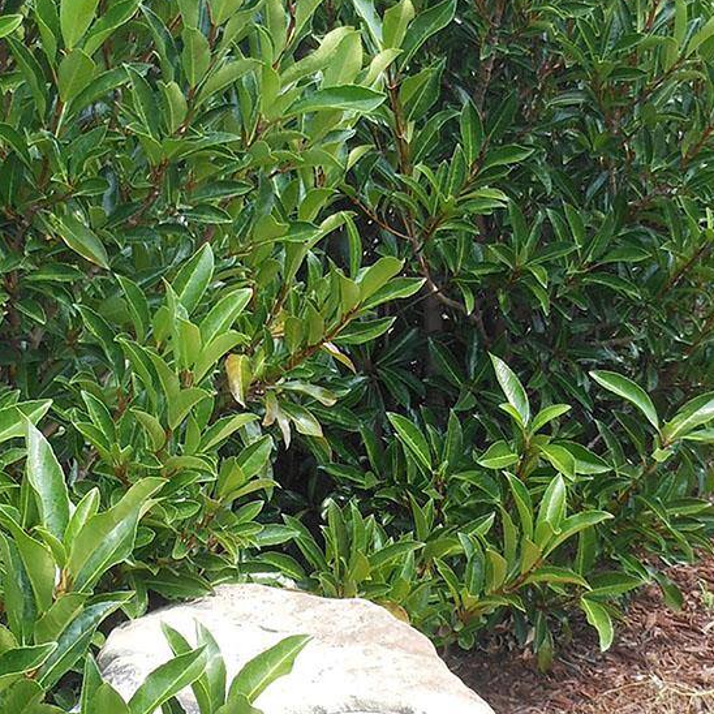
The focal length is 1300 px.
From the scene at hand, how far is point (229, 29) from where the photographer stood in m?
2.35

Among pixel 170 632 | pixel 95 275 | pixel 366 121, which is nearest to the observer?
pixel 170 632

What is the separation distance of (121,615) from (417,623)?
0.85 m

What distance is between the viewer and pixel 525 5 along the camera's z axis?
3.41 meters

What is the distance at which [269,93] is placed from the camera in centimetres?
242

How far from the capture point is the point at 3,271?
2.33 meters

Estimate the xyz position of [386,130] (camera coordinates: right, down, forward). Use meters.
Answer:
(0.08, -0.58, 3.37)

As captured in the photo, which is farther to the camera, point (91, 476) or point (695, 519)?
point (695, 519)

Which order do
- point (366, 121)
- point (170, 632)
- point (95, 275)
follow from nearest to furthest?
point (170, 632) < point (95, 275) < point (366, 121)

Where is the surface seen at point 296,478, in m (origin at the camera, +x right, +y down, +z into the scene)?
(-0.18, 0.35, 3.76)

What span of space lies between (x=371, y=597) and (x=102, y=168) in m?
1.26

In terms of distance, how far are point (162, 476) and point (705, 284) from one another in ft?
6.12

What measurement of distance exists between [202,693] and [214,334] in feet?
2.13

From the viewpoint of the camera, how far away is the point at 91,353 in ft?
8.26

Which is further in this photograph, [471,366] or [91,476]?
[471,366]

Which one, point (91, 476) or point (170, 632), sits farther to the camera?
point (91, 476)

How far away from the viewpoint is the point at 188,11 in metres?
2.34

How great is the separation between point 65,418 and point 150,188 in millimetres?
470

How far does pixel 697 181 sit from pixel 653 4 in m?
0.49

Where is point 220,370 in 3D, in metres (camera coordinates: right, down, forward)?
(-0.28, 0.03, 2.71)

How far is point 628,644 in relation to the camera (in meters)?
3.94

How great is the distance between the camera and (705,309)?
3667 mm

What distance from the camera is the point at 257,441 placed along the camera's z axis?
8.68 feet
